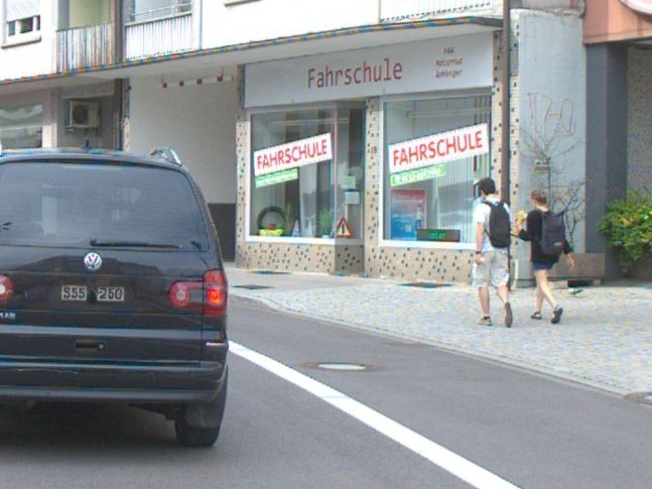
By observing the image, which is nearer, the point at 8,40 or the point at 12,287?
the point at 12,287

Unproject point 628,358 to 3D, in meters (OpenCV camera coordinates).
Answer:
(2.92, 1.05, 16.18)

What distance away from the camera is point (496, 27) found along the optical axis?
83.3ft

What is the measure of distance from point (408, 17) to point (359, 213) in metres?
5.12

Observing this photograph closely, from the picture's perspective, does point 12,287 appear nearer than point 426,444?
Yes

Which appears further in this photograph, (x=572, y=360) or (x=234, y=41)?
(x=234, y=41)

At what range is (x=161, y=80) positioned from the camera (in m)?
34.5

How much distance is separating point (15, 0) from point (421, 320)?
2284cm

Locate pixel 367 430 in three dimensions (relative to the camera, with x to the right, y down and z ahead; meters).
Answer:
(0.26, 1.16, 10.85)

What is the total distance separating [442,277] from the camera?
26.3 metres

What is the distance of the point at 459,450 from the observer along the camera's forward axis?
10209 millimetres

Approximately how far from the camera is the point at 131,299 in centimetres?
869

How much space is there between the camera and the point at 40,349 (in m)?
8.58

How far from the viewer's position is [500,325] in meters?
19.4

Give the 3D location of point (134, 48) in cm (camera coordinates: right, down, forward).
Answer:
(-415, -403, 3500)

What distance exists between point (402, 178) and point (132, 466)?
1892 centimetres

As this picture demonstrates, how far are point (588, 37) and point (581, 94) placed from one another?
0.85m

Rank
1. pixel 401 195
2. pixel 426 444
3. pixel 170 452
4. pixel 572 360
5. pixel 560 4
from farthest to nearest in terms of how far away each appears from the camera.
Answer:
pixel 401 195
pixel 560 4
pixel 572 360
pixel 426 444
pixel 170 452

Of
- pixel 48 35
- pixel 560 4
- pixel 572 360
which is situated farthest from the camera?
pixel 48 35

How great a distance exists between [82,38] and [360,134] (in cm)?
973

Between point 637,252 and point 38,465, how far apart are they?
17897 millimetres

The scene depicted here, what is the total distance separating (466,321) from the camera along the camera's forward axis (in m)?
20.2

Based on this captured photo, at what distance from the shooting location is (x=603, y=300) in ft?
71.7
